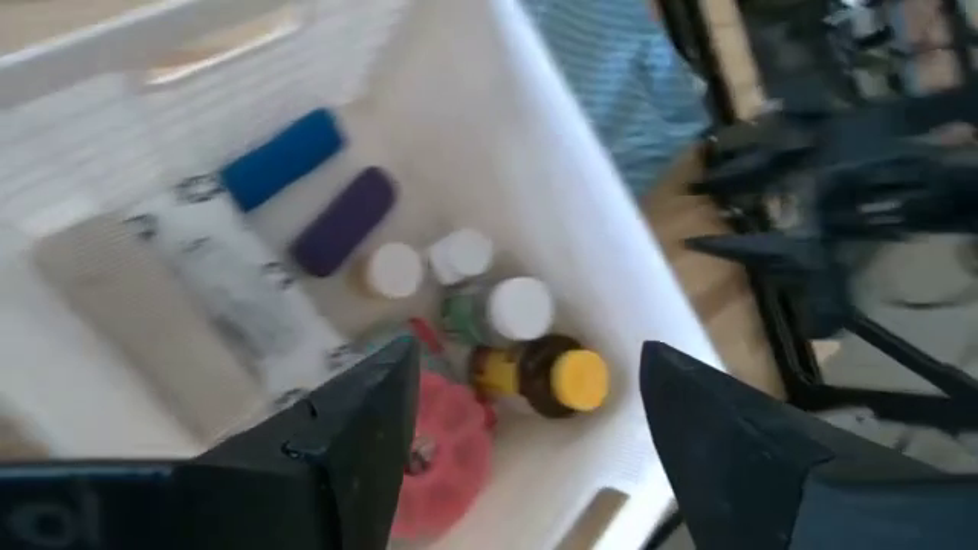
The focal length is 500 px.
shift to point the jaws at the white bin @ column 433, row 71: 55 millimeters left, 76 millimeters up
the white-capped jar @ column 460, row 254 from gripper fingertips: 320 millimeters
forward reach from fingertips to the white bin: 300 millimeters
